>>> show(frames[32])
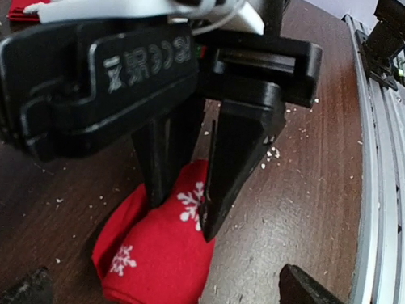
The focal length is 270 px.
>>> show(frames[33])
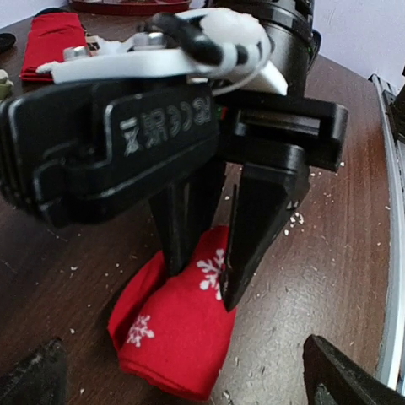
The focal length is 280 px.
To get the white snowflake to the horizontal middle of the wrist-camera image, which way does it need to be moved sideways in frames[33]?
right
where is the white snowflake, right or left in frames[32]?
left
